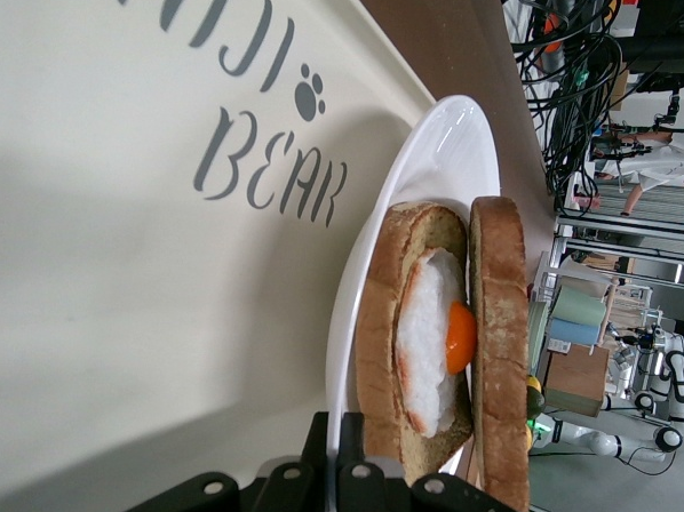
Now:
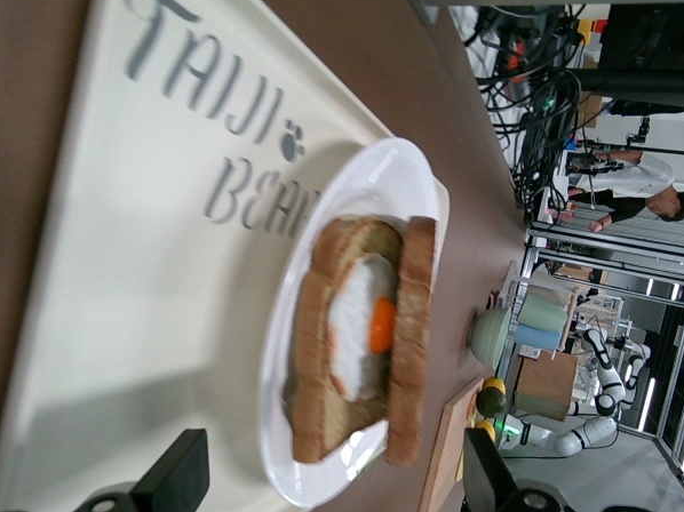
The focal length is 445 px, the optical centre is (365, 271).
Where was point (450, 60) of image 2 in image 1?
[485, 17]
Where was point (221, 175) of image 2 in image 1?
[215, 132]
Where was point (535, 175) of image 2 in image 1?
[565, 159]
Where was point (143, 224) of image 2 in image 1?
[99, 197]
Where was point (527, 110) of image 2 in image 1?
[558, 86]
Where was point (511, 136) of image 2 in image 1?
[544, 114]
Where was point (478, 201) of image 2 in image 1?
[513, 185]
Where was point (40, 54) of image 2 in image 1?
out of view
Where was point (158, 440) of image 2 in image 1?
hidden
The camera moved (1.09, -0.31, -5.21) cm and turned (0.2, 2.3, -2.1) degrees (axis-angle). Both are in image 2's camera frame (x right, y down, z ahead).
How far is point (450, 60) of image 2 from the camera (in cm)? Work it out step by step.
In image 1: (485, 17)
Lens distortion: small
With the camera's turn undone = (485, 17) rotated by (-0.2, -2.3, 2.1) degrees = (475, 26)
Shift in y = 26 − 60 = -34 px
Pixels from centre = 26 − 271 = -245 px
Depth = (focal length × move down − pixels from centre × move ahead) / shift = (445 × (-0.31) − (-245) × (-5.21)) / (-34) = (-137.95 − 1276.45) / (-34) = -1414.4 / (-34) = 41.6 cm
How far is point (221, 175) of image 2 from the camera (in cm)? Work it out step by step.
In image 1: (215, 132)
Lens distortion: small
With the camera's turn undone = (215, 132) rotated by (-0.2, -2.3, 2.1) degrees = (200, 126)
Shift in y = 126 − 175 = -49 px
Pixels from centre = 126 − 271 = -145 px
Depth = (focal length × move down − pixels from centre × move ahead) / shift = (445 × (-0.31) − (-145) × (-5.21)) / (-49) = (-137.95 − 755.45) / (-49) = -893.4 / (-49) = 18.2 cm
